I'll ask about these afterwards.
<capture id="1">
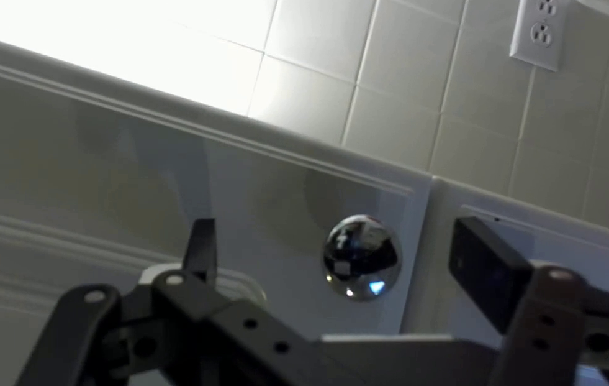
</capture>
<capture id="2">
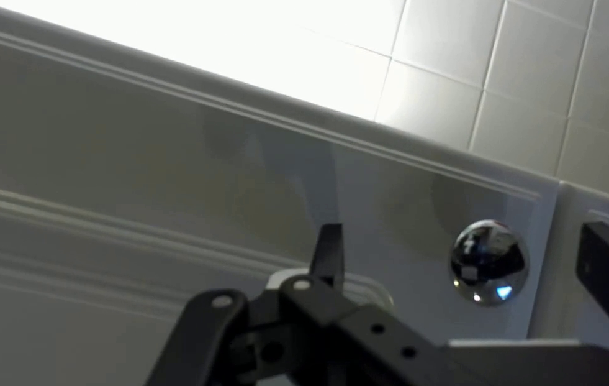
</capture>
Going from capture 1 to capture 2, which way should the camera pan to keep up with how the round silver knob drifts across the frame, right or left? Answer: right
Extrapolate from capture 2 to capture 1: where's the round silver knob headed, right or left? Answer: left
